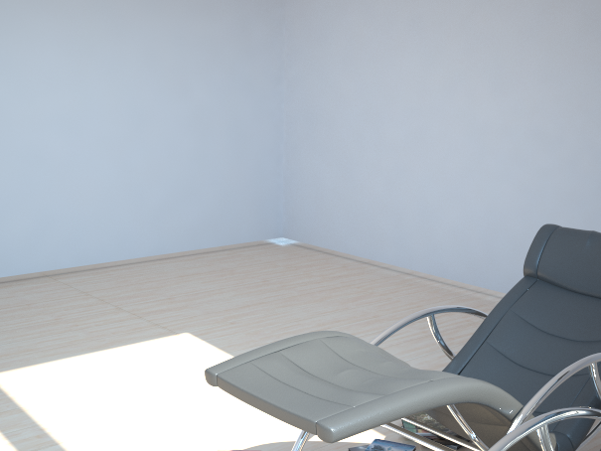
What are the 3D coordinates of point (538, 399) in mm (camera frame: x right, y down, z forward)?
(776, 567, 2852)

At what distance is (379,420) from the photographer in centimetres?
247

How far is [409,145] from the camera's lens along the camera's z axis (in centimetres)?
697

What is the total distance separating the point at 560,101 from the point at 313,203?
2762 mm

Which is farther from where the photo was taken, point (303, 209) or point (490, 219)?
point (303, 209)

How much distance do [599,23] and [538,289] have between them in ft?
8.19

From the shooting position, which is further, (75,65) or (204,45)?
(204,45)

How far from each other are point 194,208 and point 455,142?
2.41 m

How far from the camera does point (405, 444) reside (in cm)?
385

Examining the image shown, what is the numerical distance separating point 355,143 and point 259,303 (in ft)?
6.29

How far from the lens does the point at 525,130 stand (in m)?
6.09

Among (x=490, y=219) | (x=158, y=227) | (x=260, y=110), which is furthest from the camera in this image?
(x=260, y=110)

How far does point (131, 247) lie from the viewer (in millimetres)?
7372

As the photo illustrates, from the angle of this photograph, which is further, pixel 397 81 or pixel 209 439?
pixel 397 81

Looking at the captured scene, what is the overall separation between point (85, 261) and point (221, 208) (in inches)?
52.2

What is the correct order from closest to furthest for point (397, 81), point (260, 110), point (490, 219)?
point (490, 219) → point (397, 81) → point (260, 110)

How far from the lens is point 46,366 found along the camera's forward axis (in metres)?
4.91

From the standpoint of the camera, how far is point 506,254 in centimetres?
634

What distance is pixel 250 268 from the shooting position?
7.27 m

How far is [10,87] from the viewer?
21.4 feet

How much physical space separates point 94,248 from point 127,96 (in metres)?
1.25

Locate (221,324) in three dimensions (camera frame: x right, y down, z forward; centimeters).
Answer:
(-51, 63, 571)

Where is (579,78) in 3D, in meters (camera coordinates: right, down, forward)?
(1.85, -0.97, 5.71)
